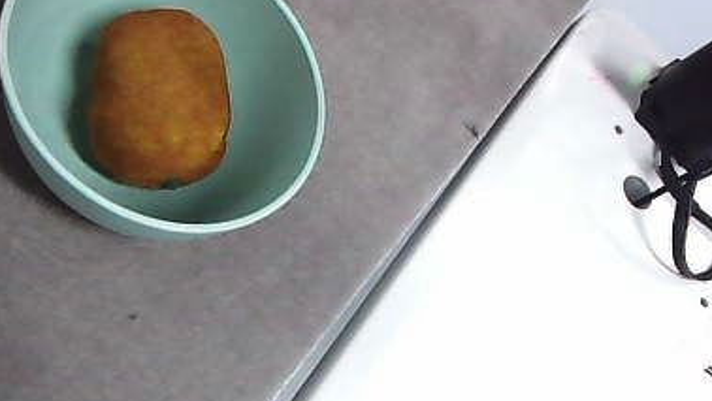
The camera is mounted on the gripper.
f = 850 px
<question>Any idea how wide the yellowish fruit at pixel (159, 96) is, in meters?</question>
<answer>Probably around 0.052 m.</answer>
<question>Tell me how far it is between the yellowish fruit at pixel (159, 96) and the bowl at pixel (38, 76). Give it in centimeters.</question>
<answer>I'd say 5.4 cm.</answer>
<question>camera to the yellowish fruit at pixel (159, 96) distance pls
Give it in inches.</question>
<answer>About 12.2 in from the camera.</answer>
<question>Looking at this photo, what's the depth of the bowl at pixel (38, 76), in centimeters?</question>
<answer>I'd say 33.0 cm.</answer>
